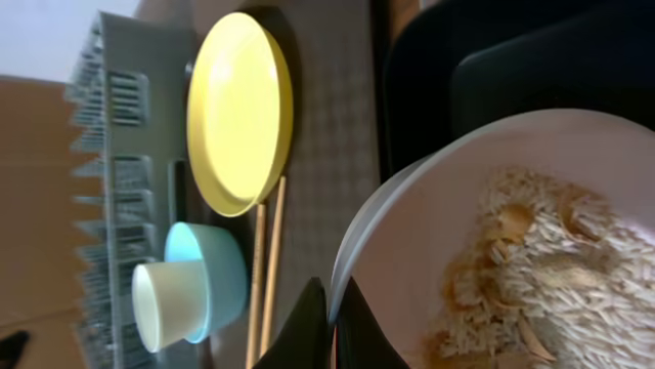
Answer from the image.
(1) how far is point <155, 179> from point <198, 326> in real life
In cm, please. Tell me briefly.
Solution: The straight-line distance between point <198, 326> and point <155, 179> is 18.3 cm.
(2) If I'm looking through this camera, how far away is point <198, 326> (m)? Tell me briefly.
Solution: Point <198, 326> sits 0.291 m from the camera.
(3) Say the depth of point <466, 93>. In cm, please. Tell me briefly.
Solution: The range from the camera to point <466, 93> is 16.1 cm.
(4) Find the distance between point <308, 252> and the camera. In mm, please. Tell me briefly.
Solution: Seen from the camera, point <308, 252> lies at a depth of 258 mm.
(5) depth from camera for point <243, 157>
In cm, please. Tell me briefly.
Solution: The distance between the lens and point <243, 157> is 31.9 cm.
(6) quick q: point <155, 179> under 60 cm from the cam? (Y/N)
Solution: Y
